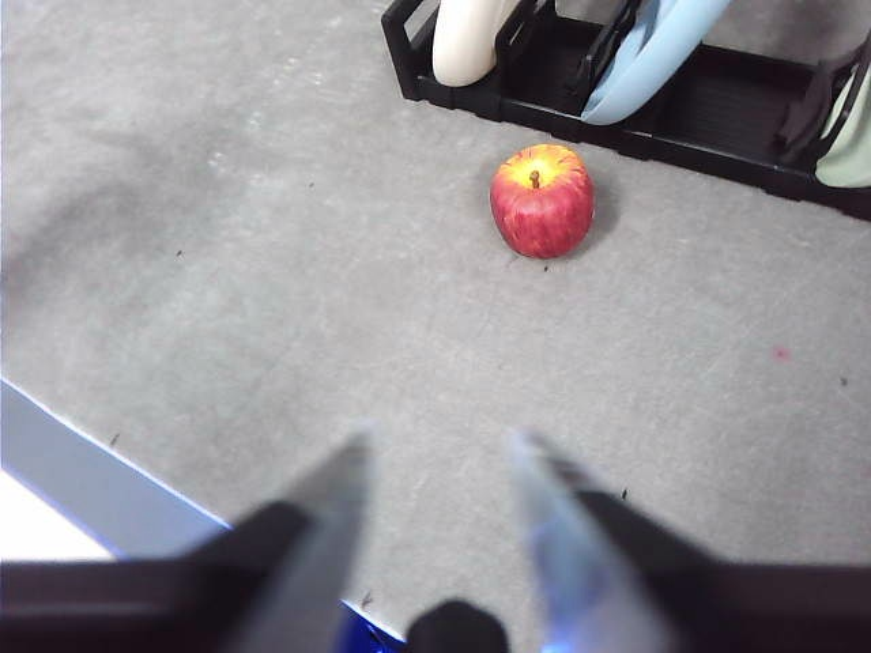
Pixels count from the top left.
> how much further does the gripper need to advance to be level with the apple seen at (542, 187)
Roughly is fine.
Counting only the direction the gripper points, the apple seen at (542, 187) is ahead of the jaw tips by 11 inches.
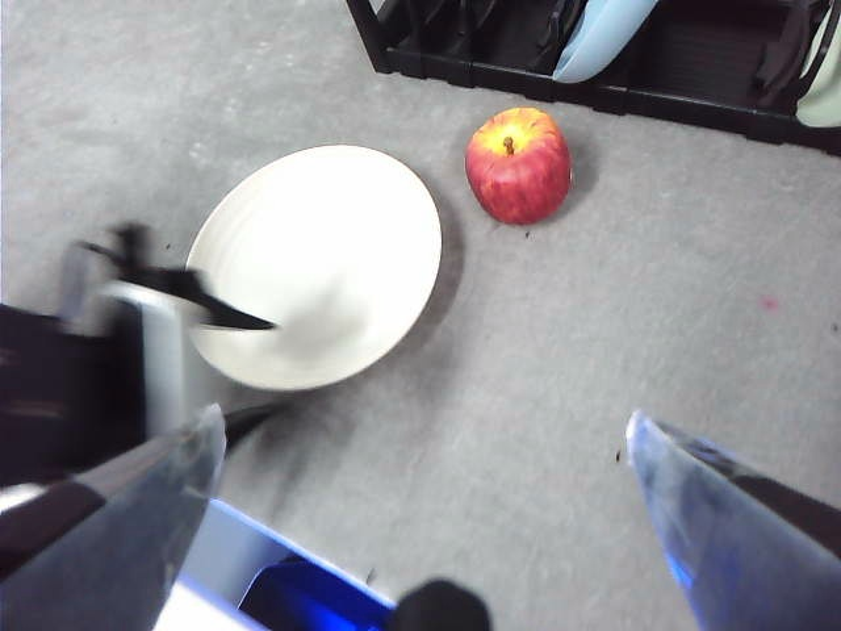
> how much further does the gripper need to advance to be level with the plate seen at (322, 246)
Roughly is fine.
Counting only the direction the gripper points, the plate seen at (322, 246) is ahead of the jaw tips by 13 inches.
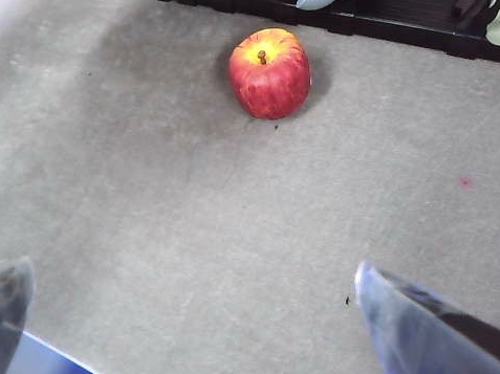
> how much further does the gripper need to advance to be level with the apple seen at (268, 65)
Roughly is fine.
Counting only the direction the gripper points, the apple seen at (268, 65) is ahead of the jaw tips by 11 inches.
